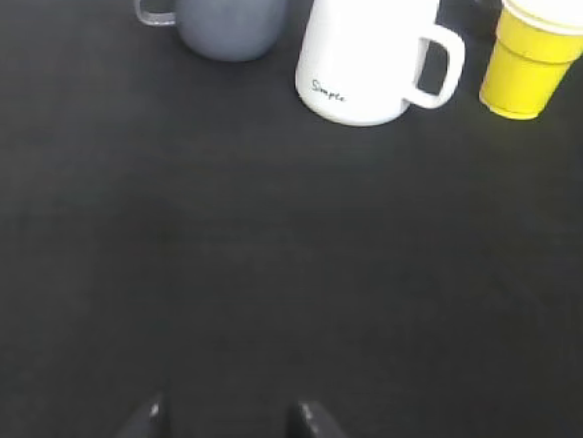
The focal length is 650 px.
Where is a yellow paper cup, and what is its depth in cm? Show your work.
Position in the image: (551, 15)
Edges: (501, 18), (567, 68)
Size in pixels = √((567 − 501)² + (68 − 18)²) = 83 px
Actual size ≈ 5.6 cm
Depth = focal length × actual size / size in pixels = 650 × 5.6 / 83 = 43.9 cm
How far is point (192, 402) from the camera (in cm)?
30.7
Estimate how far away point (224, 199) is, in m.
0.40
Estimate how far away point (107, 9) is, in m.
0.54
